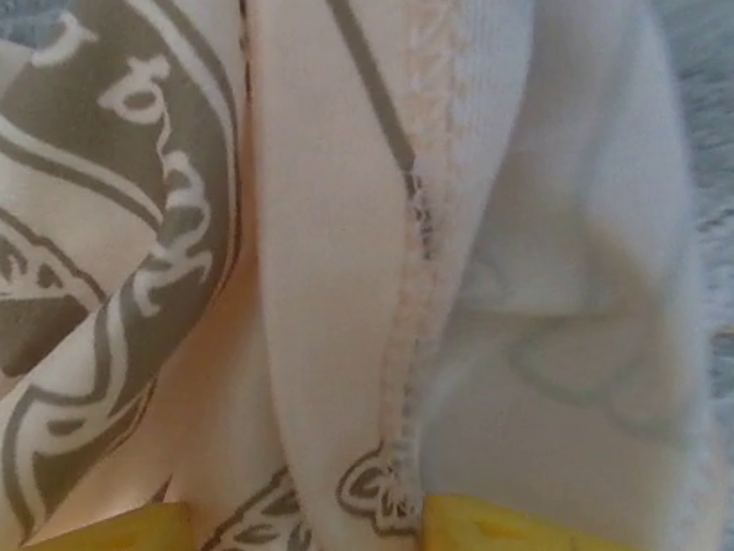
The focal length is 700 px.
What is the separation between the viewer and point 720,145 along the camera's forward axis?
0.292 ft

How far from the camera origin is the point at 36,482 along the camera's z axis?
77 mm

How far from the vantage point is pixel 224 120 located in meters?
0.07

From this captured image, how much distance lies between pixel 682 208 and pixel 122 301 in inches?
2.68

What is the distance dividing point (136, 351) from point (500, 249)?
44 millimetres

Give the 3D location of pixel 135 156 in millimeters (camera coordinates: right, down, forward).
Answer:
(-26, -14, 77)

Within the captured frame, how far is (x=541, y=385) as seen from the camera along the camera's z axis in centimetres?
9.0

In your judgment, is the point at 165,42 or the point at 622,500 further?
the point at 622,500

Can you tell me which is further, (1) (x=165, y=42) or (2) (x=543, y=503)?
(2) (x=543, y=503)

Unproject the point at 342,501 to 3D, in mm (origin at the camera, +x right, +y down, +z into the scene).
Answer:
(-3, 27, 84)

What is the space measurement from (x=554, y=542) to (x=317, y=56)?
58 millimetres

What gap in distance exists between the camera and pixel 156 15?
0.07 metres

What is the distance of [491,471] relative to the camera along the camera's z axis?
9.2 centimetres

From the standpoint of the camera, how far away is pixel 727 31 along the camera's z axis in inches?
3.35

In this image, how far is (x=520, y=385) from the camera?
90mm

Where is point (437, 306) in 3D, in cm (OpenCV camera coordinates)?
(0.8, 0.3, 8.0)

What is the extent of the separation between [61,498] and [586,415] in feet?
0.21

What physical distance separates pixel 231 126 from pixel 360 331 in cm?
2.7

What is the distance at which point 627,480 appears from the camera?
0.09m

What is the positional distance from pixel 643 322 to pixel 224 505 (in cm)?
5.6
